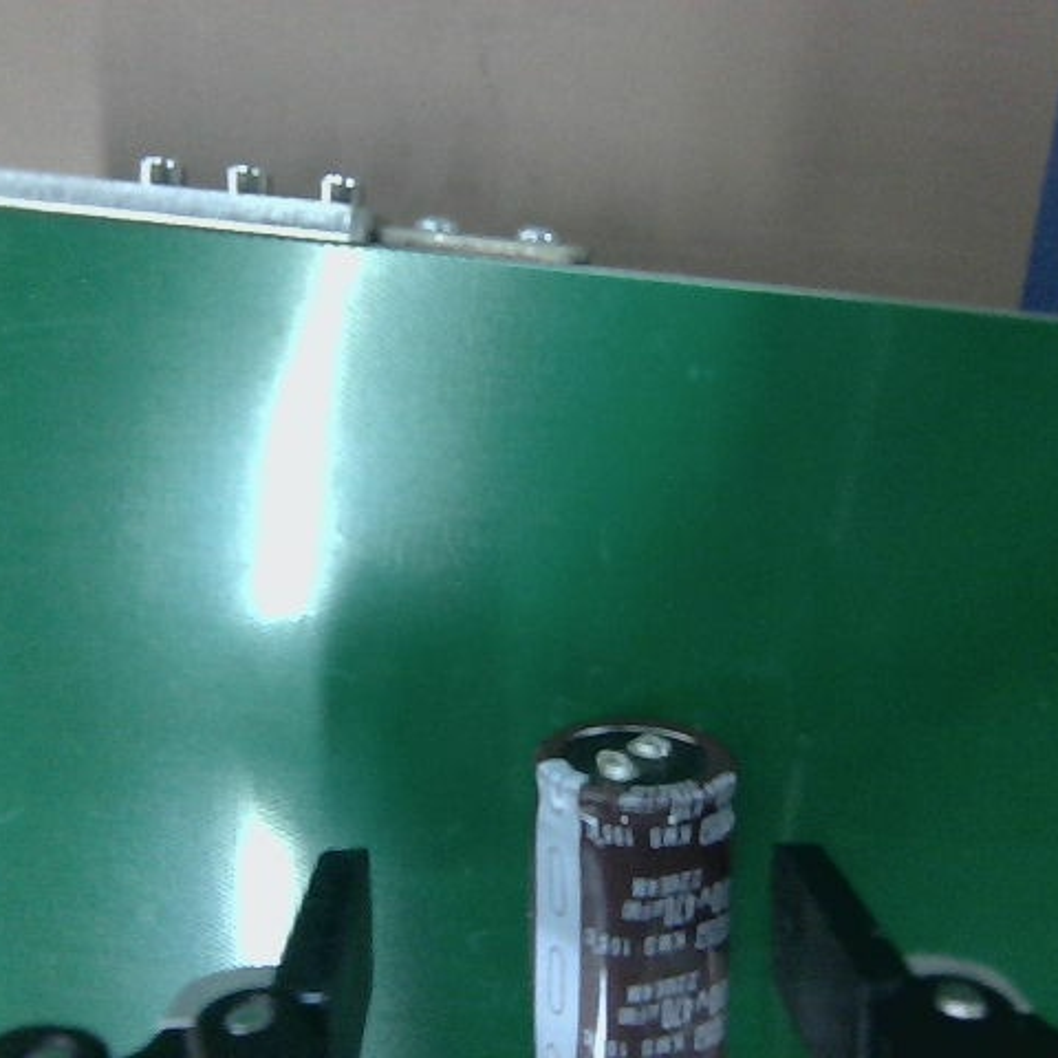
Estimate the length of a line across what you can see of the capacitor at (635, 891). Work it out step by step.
Physical size ≈ 3.0 cm
Opposite edges: (534, 889), (728, 893)
Size in pixels = √((728 − 534)² + (893 − 889)²) = 194 px
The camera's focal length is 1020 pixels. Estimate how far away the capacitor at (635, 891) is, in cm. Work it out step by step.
Distance = focal length × physical size ÷ size in pixels = 1020 × 3.0 ÷ 194 = 15.8 cm
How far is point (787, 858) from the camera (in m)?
0.147
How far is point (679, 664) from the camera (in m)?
0.167
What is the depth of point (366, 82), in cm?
21.7
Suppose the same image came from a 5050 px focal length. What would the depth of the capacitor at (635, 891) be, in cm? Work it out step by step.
Distance = focal length × physical size ÷ size in pixels = 5050 × 3.0 ÷ 194 = 78.1 cm
